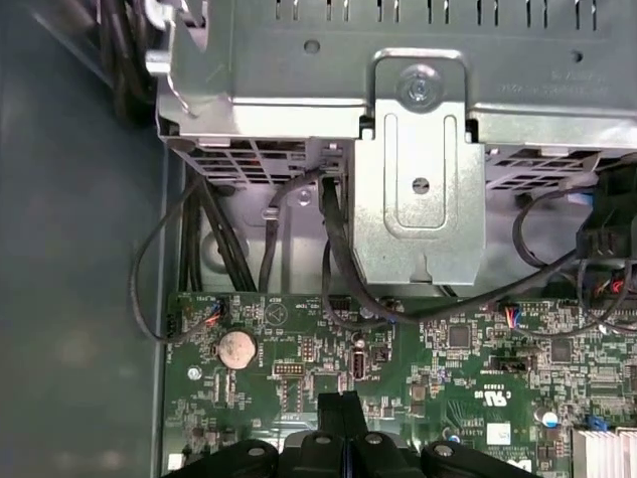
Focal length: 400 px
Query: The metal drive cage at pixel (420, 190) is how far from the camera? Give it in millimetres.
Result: 145 millimetres from the camera.
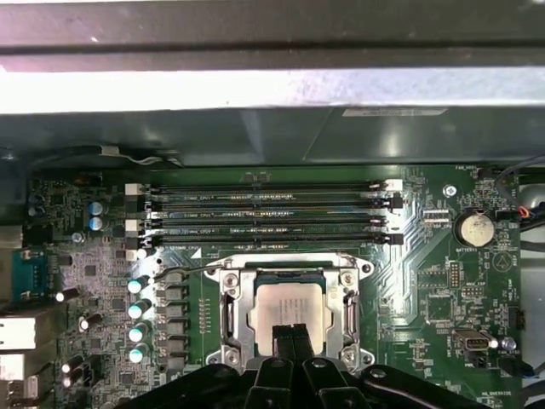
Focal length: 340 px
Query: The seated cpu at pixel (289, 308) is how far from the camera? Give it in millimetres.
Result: 198 millimetres from the camera.
